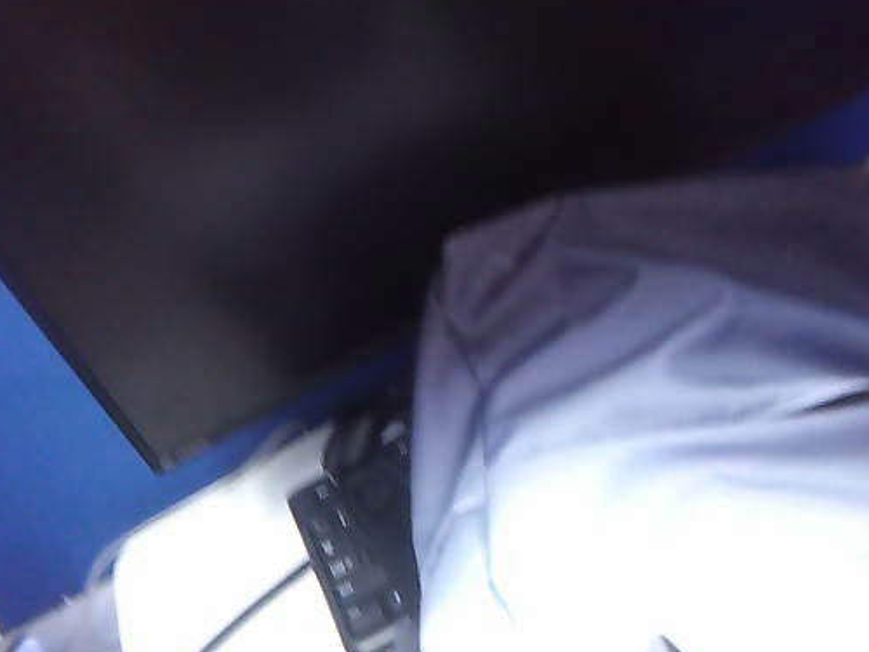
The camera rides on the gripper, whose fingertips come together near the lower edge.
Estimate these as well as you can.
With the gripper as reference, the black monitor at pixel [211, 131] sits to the left.
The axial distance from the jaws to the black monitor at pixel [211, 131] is 353 millimeters.
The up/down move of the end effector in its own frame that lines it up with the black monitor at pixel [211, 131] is 32 millimeters down.
